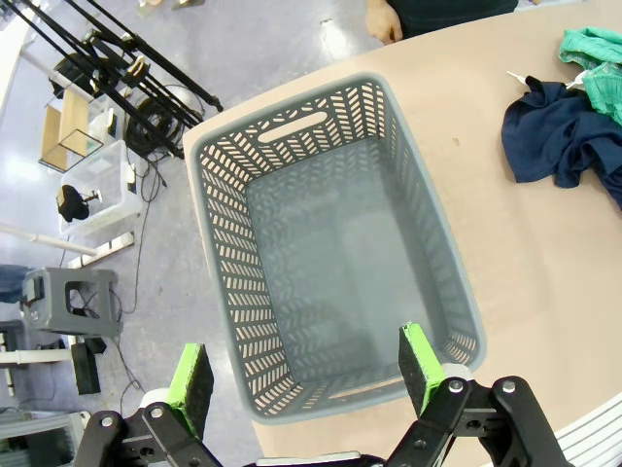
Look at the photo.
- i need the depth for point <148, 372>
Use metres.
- 1.451 m from the camera.
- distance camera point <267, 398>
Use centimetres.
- It's roughly 33.1 cm from the lens.
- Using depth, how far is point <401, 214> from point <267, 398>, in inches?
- Around 10.3 in.
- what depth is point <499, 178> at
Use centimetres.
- The depth is 40.0 cm.
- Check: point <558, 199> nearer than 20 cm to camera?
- no
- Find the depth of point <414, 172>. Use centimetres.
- Somewhere near 32.2 cm.
